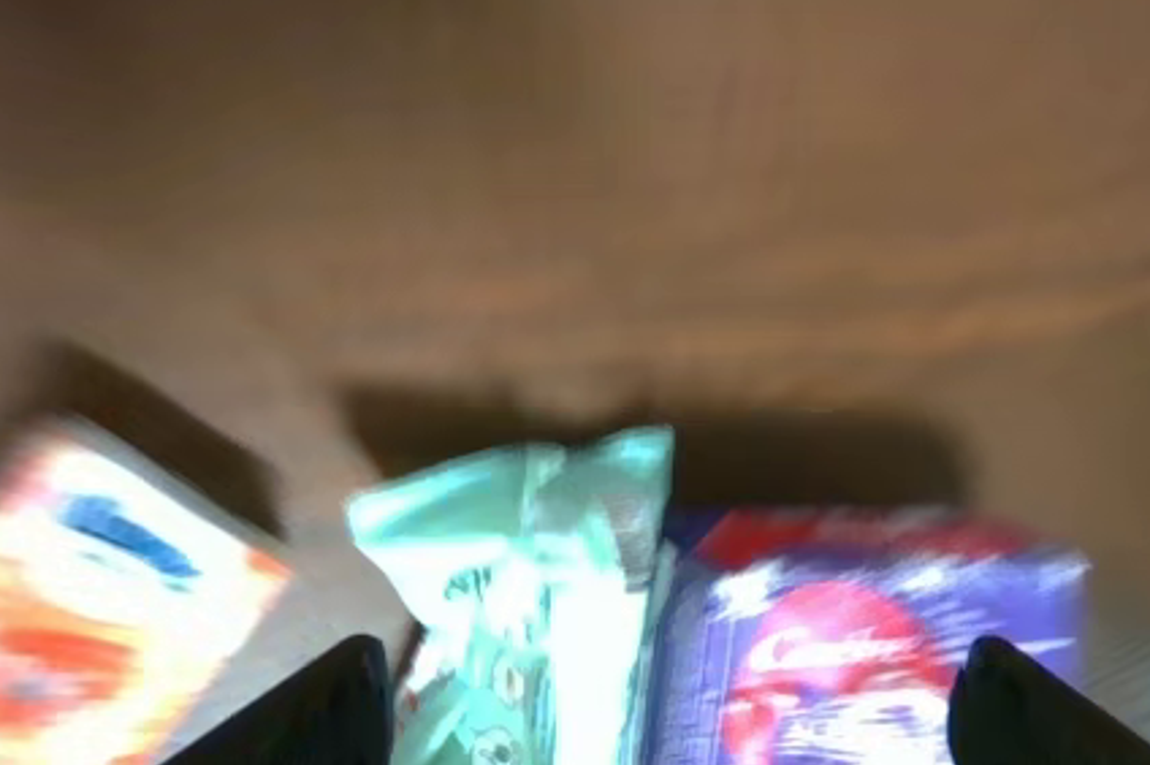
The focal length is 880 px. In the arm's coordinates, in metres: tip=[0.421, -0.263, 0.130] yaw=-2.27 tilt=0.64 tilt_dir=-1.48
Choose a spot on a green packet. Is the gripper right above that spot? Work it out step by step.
Green packet: at (511, 535)
Where the gripper would land: (449, 529)
Error right in the image ≈ 0.013 m
Error up in the image ≈ -0.003 m
Image right, in the arm's axes = (cos(yaw), sin(yaw)) = (cos(-2.27), sin(-2.27)) = (-0.644, -0.765)
Image up, in the arm's axes = (-sin(yaw), cos(yaw)) = (0.765, -0.644)
Move = error right * image right + error up * image up = 0.013 * (-0.644, -0.765) + (-0.003) * (0.765, -0.644) = (-0.011, -0.008) m
Goal = tip + move = (0.421, -0.263) + (-0.011, -0.008) = (0.410, -0.271) m
Length of the move = sqrt((-0.011)^2 + (-0.008)^2) = 0.014 m
Lined up (within 0.02 m)? 0.014 < 0.02, so yes
